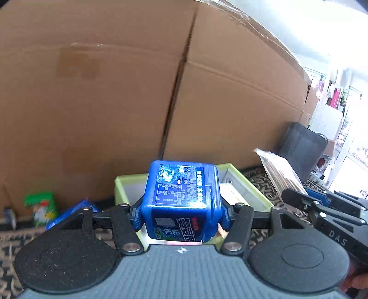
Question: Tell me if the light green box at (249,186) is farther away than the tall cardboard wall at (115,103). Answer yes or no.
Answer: Yes

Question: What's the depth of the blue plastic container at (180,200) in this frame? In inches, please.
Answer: 4.3 in

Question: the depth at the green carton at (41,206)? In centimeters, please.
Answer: 22.6 cm

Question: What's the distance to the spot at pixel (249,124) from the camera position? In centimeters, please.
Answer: 47.8 cm

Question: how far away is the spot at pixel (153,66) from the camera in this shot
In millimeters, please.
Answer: 252 mm

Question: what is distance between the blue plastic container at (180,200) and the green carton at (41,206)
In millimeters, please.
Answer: 292 mm

